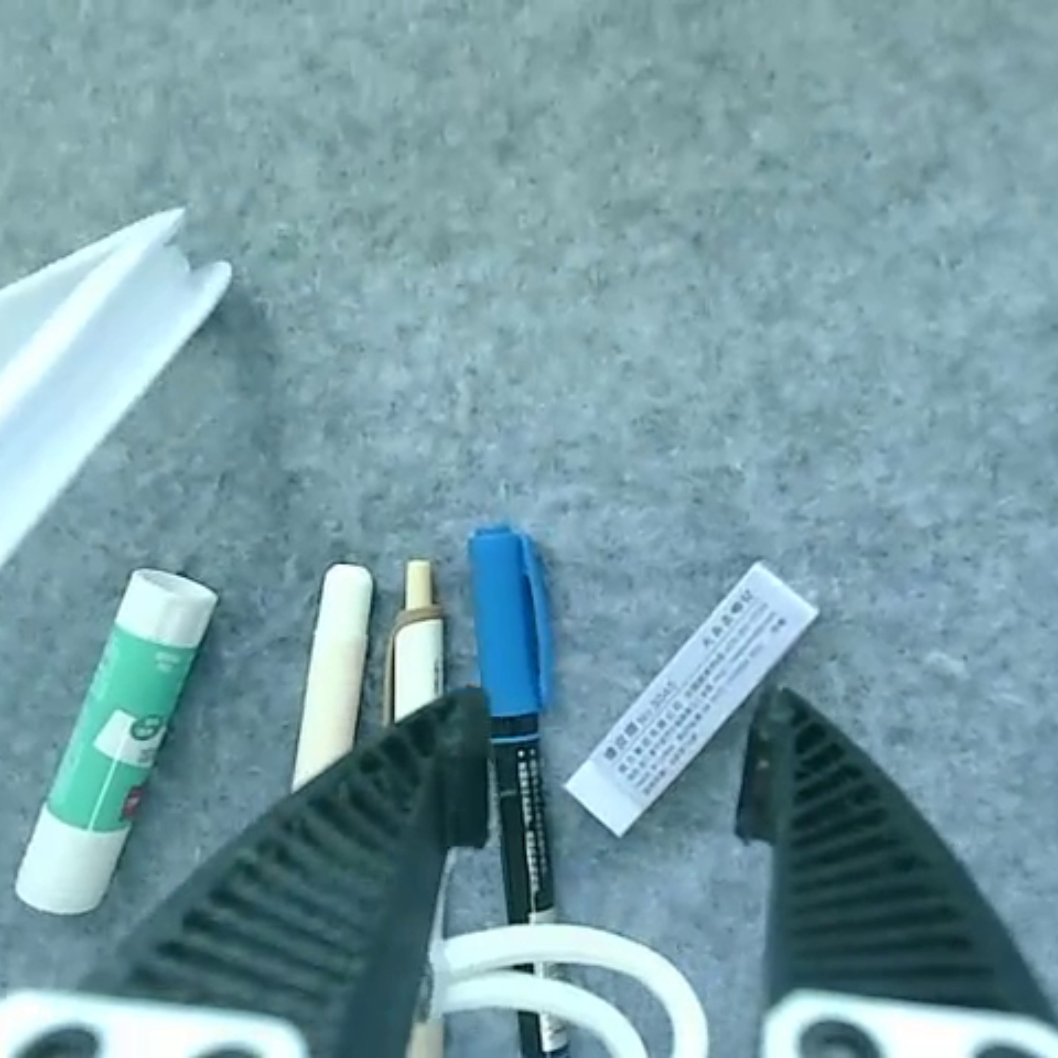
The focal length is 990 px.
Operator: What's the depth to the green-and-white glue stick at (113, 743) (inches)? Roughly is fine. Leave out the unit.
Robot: 9
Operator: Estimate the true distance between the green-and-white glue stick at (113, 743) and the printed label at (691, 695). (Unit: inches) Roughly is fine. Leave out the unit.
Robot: 5
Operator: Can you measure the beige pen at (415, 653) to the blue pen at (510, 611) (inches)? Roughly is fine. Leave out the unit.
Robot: 1
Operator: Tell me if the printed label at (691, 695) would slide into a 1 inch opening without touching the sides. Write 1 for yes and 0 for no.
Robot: 1
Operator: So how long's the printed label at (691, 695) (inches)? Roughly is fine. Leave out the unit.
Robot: 2
